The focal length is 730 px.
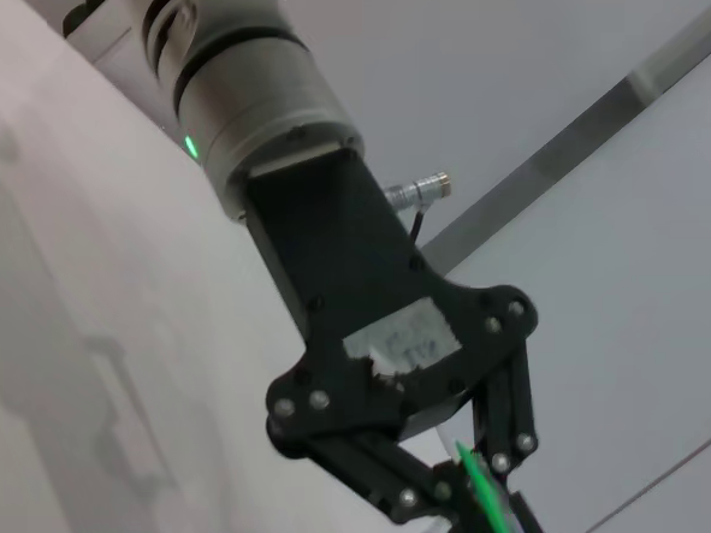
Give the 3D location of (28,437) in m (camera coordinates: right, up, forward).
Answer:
(-0.152, -0.080, 0.344)

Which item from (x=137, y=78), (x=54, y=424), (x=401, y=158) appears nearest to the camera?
(x=54, y=424)

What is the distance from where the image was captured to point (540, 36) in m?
1.00

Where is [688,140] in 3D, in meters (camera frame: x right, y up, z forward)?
(0.481, 0.182, 1.056)

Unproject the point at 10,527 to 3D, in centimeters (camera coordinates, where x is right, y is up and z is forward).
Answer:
(-14.2, -10.7, 30.3)

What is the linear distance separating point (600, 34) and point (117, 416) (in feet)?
2.91

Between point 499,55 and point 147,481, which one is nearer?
point 147,481

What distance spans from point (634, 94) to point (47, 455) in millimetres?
1043

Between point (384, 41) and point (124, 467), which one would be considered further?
point (384, 41)

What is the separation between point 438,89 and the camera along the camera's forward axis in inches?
39.49

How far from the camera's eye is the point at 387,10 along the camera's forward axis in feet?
2.95

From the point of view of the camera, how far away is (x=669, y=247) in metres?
1.02

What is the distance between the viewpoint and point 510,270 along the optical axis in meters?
1.15

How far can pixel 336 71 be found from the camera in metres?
0.93

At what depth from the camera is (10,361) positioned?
36.7 centimetres

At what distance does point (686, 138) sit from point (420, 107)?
393 millimetres

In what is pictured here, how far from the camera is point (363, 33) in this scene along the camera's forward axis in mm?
910

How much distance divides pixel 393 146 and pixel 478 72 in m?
0.15

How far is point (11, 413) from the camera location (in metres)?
0.35

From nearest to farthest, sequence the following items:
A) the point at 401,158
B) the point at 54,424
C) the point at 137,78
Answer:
the point at 54,424
the point at 137,78
the point at 401,158

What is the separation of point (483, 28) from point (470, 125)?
14.8 cm

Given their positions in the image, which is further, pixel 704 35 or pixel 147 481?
pixel 704 35

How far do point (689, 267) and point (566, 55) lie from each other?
341 mm
